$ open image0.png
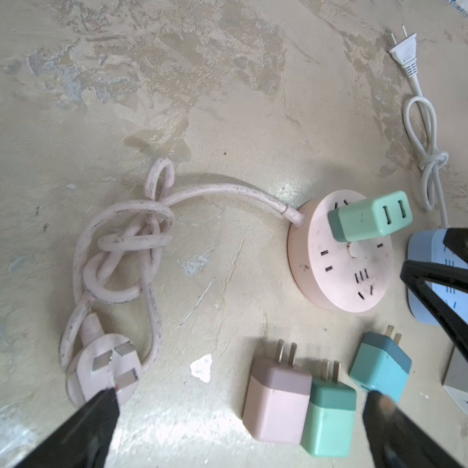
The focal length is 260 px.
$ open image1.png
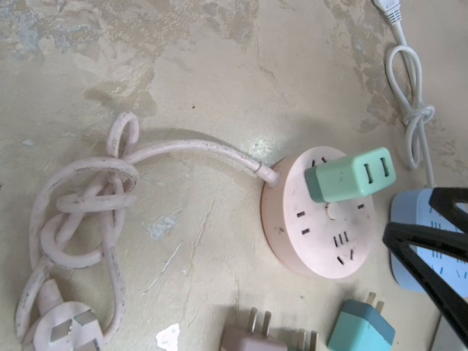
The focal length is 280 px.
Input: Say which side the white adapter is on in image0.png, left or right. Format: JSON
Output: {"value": "left"}
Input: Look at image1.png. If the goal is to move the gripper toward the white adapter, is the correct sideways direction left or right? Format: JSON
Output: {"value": "left"}
